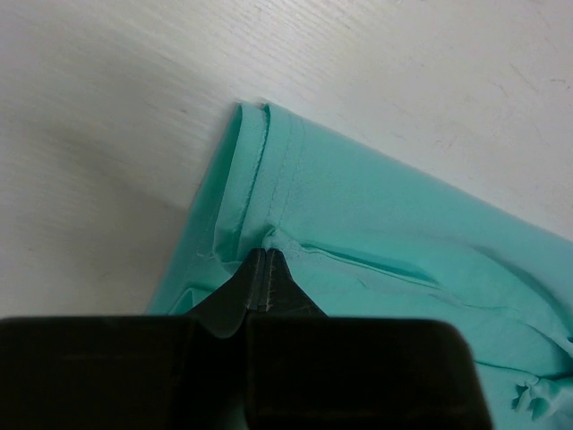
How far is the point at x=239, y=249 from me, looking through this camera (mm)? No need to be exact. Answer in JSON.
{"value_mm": 166}
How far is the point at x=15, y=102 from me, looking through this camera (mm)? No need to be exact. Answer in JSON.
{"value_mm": 126}
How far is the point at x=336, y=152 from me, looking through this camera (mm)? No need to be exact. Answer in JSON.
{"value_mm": 167}
